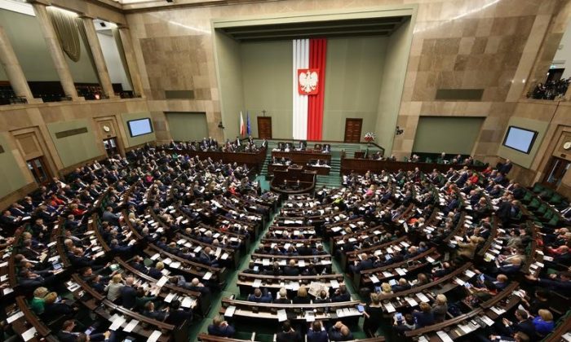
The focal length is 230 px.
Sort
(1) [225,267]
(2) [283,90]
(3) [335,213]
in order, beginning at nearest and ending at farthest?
(1) [225,267] → (3) [335,213] → (2) [283,90]

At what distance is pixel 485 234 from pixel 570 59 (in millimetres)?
17882

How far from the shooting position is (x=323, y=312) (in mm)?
4984

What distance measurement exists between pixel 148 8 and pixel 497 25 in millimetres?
22205

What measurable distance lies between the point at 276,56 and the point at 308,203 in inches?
570

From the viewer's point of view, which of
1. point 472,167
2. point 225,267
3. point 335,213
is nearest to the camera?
point 225,267

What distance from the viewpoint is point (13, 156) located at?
1064 cm

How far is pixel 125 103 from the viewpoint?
1712cm

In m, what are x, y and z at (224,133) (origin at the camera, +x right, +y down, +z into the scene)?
(-4.97, -3.04, 18.86)

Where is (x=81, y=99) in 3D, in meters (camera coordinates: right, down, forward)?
(-12.56, -4.41, 14.22)

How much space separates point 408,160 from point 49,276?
665 inches

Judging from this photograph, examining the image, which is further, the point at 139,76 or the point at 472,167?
the point at 139,76

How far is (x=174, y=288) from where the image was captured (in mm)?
5379

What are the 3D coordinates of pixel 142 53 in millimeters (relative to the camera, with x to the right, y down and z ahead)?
(-11166, -9194, 17969)

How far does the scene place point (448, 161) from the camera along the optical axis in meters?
15.3

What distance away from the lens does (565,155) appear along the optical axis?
10.5 metres

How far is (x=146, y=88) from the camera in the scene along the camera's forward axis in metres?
18.7

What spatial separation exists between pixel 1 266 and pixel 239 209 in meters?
6.71

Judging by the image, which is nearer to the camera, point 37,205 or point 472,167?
point 37,205

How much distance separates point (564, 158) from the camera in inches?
415

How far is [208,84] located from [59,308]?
16110mm

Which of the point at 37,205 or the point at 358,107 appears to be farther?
the point at 358,107

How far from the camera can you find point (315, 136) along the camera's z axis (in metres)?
21.0
